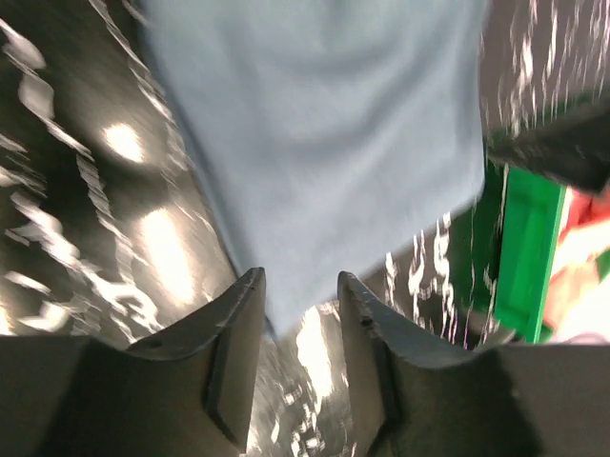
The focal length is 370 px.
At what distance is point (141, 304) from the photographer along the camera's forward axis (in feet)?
0.666

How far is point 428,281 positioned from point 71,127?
0.326 meters

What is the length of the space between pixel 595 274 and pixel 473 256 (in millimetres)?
279

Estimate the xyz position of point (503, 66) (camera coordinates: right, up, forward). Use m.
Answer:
(0.185, 0.156, 0.345)

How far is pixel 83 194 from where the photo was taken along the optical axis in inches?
6.73

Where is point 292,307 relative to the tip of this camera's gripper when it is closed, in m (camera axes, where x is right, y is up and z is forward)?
(-0.008, -0.034, 0.111)

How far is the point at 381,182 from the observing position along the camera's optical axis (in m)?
0.275

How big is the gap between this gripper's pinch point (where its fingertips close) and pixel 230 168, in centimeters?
8.8

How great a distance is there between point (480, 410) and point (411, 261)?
0.316 meters

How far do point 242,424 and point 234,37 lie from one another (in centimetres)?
17.1

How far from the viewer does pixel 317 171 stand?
0.238 m

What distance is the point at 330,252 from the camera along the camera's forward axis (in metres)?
0.265

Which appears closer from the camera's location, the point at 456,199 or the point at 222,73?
the point at 222,73

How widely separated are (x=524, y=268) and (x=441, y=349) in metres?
0.420

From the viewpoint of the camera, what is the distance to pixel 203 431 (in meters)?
0.067

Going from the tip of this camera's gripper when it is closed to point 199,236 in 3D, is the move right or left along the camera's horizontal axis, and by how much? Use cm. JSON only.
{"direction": "left", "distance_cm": 5.9}

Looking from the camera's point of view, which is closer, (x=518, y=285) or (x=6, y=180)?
(x=6, y=180)

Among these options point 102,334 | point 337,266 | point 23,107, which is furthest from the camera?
point 337,266

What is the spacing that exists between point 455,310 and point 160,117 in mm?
379

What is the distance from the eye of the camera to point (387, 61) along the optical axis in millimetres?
244

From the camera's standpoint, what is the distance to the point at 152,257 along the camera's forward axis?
0.654ft

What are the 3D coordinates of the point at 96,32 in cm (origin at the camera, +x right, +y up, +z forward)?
(-8.9, 8.5, 15.6)

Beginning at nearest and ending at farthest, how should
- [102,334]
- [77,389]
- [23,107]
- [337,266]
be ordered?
[77,389] < [23,107] < [102,334] < [337,266]

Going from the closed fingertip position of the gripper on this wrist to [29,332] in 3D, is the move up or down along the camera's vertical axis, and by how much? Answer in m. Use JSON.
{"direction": "down", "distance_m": 0.028}

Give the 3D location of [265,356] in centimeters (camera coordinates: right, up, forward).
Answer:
(-3.0, -9.0, 26.8)

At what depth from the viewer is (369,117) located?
0.814 ft

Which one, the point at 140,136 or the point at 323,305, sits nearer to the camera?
the point at 140,136
